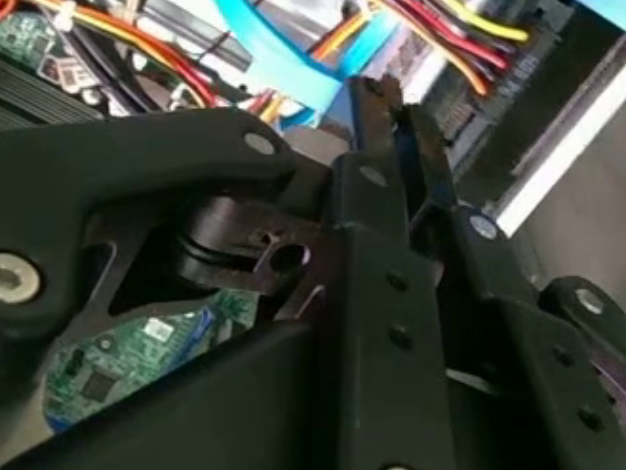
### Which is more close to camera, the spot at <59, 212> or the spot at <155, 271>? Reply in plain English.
The spot at <59, 212>, it seems.

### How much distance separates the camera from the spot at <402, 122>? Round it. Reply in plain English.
Its depth is about 6 inches.

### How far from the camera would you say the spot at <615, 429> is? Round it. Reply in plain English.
It's about 3 inches away.

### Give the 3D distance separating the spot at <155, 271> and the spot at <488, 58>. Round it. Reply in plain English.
roughly 4 inches

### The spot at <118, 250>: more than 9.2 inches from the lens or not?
Nope

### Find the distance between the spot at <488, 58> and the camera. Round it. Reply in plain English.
Looks like 7 inches.

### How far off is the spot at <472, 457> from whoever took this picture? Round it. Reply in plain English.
Roughly 3 inches from the viewpoint.

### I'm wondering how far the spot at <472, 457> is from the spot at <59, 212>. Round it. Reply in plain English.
I get 2 inches.

